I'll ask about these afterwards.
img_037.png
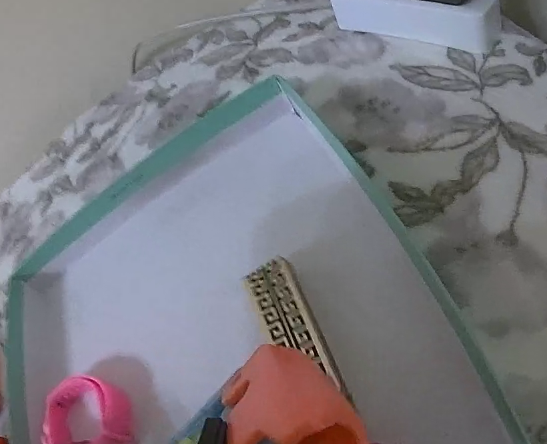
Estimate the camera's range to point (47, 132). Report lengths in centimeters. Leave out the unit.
43.7
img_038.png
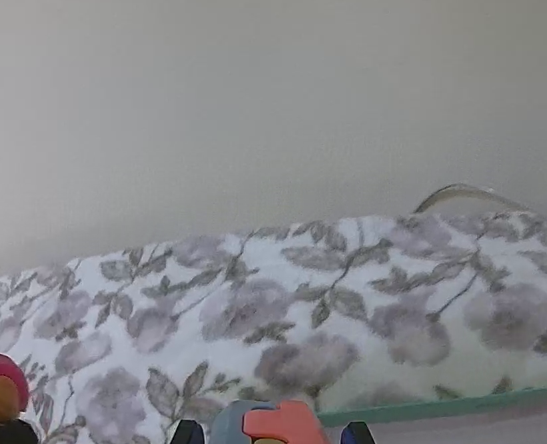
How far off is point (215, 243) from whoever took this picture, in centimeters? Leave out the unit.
41.0
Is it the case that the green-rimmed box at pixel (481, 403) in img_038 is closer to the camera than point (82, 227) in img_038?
yes
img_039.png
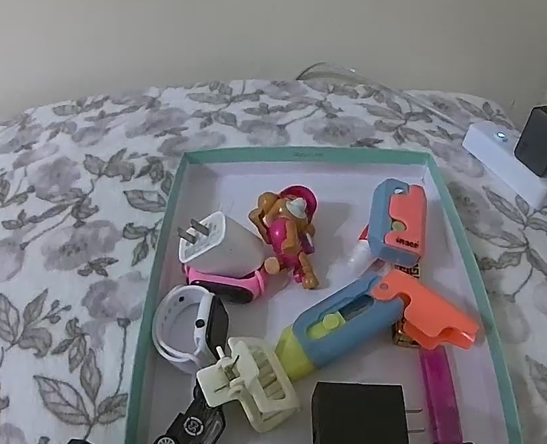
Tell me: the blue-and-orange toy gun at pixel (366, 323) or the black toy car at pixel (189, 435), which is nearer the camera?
black toy car
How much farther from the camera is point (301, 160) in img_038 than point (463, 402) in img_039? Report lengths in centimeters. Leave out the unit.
17.8
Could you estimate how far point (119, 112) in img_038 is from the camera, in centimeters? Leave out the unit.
39.6
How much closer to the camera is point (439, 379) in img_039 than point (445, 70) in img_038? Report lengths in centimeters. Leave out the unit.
10.0
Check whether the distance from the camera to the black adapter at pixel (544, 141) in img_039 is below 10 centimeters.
no
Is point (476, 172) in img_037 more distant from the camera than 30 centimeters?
no
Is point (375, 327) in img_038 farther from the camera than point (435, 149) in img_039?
no
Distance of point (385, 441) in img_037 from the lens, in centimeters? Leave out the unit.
13.1
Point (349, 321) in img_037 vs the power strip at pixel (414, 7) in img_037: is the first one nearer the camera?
yes
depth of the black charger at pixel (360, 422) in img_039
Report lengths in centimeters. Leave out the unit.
19.6
